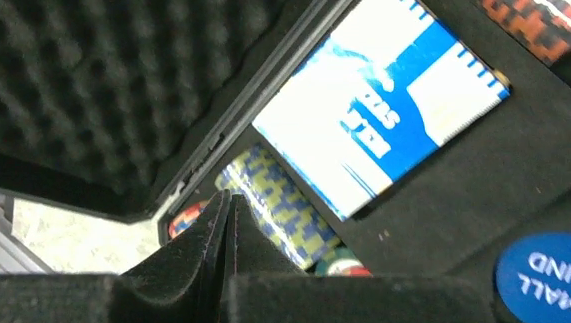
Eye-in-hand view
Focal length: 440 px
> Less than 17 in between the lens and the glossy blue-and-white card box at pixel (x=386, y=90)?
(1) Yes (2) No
1
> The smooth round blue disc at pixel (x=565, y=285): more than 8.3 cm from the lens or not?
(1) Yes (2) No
1
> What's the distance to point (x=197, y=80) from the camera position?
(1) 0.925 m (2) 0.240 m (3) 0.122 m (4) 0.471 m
2
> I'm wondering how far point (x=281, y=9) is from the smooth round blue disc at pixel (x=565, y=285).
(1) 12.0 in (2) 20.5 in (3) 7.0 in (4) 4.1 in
3
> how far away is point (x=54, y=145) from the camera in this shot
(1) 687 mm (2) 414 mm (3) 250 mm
3
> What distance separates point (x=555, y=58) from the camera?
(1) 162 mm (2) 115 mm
1
